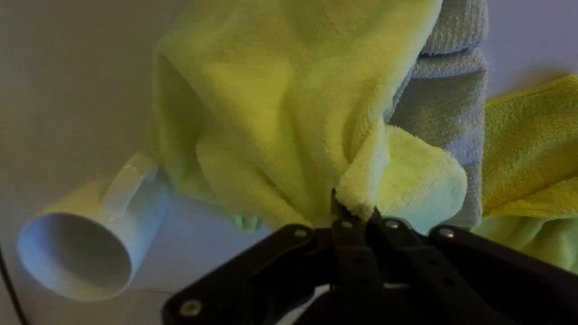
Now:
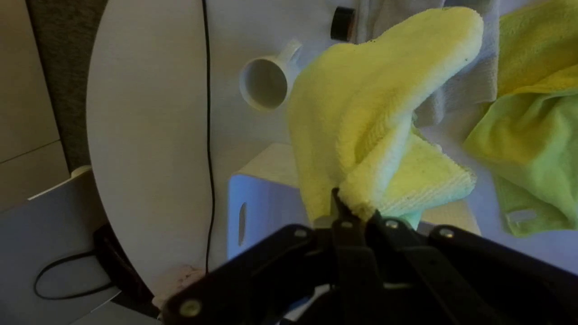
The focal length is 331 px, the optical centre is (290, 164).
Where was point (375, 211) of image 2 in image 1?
on the gripper
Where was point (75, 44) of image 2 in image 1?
out of view
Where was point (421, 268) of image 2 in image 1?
on the gripper
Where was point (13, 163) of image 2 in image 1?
out of view
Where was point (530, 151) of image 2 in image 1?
hidden
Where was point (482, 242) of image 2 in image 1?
on the gripper
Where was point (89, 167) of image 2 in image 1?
out of view
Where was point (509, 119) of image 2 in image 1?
hidden
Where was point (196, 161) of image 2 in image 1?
out of view
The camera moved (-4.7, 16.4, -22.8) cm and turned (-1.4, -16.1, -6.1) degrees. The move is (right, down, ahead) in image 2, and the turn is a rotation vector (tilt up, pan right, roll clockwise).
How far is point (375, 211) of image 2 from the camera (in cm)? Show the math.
In image 1: it moves with the camera, so can't triangulate
Estimated depth ≈ 14.1 cm
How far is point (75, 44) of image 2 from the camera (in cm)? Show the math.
In image 1: out of view, so can't triangulate
Estimated depth ≈ 161.7 cm
